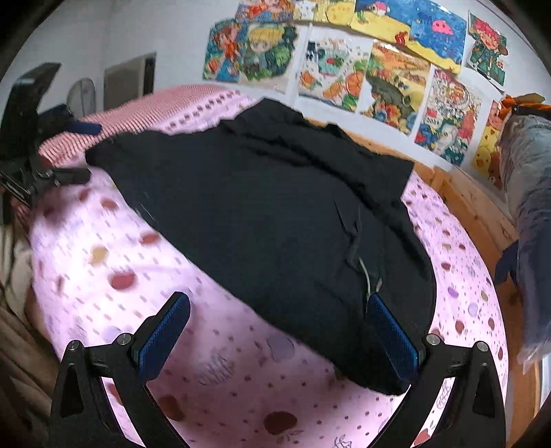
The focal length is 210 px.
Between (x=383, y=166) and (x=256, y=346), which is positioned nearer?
(x=256, y=346)

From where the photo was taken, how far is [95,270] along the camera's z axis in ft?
0.392

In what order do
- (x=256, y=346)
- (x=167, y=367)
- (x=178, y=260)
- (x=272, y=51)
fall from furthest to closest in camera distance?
1. (x=272, y=51)
2. (x=178, y=260)
3. (x=256, y=346)
4. (x=167, y=367)

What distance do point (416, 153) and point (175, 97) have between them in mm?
912

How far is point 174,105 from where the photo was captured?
0.443 metres

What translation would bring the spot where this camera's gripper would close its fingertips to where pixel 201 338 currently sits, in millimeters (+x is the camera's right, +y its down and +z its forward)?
(-47, 28, -16)

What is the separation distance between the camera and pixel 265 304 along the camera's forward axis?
0.146 m

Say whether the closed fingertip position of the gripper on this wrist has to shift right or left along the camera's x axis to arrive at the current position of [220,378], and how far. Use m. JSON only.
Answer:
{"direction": "left", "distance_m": 0.034}

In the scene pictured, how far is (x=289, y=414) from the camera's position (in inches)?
3.63

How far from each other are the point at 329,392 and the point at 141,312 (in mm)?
132

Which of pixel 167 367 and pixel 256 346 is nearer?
pixel 167 367

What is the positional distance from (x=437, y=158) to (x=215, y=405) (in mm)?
1015

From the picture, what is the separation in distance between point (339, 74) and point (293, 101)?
0.241 metres

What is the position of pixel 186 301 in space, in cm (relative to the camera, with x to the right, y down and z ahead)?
(-5.1, 3.9, 10.8)

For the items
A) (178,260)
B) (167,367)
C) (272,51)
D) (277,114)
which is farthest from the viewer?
(272,51)

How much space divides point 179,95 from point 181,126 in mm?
136

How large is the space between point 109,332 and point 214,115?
56.3 cm

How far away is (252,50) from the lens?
2.320 feet

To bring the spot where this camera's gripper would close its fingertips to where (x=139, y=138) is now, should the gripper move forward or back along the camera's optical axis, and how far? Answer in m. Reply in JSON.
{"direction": "forward", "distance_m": 0.104}

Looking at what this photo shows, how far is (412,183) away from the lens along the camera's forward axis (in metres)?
0.461

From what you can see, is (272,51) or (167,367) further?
(272,51)

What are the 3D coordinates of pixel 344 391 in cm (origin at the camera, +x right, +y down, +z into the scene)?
(4.5, 10.6, 10.7)

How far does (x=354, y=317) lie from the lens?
0.492 feet

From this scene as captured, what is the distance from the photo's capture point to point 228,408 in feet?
0.293

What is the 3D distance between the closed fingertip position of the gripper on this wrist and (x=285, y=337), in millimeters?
35

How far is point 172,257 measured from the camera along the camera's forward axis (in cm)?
14.3

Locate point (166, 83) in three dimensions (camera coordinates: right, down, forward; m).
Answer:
(-0.700, -0.941, 0.961)
